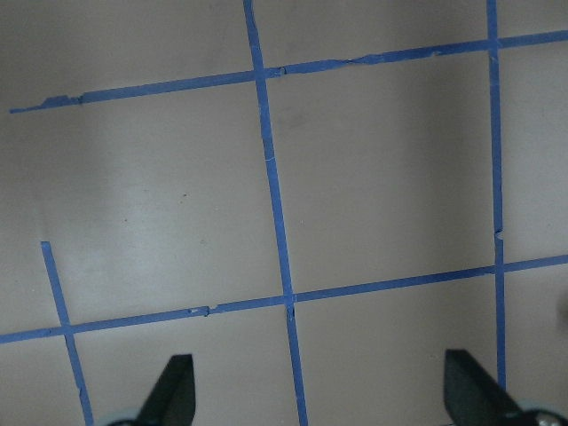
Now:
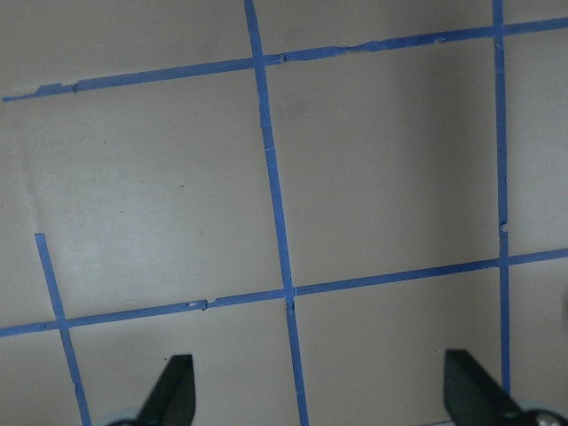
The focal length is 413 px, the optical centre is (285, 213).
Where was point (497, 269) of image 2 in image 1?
[493, 276]
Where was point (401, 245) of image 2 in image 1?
[399, 253]
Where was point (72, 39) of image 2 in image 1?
[78, 53]
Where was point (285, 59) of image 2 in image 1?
[285, 72]
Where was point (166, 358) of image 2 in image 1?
[167, 360]
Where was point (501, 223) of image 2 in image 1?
[497, 231]
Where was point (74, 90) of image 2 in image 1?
[80, 103]
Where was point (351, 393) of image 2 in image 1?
[349, 398]
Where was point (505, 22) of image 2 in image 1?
[499, 36]
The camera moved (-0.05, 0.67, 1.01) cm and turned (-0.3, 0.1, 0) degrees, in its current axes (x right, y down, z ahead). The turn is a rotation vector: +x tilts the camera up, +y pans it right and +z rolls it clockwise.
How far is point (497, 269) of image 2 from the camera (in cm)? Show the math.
Match in image 1: (493, 276)
Lens distortion: small
Without the rotation = (493, 276) rotated by (0.3, -0.1, 0) degrees = (492, 274)
Disparity in x = 492 − 497 = -5 px, too small to triangulate
Depth ≈ 45.8 cm
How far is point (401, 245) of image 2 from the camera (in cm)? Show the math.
Match in image 1: (399, 253)
Lens distortion: small
Without the rotation = (399, 253) rotated by (0.3, -0.1, 0) degrees = (398, 251)
Disparity in y = 251 − 245 = 6 px, too small to triangulate
Depth ≈ 44.7 cm
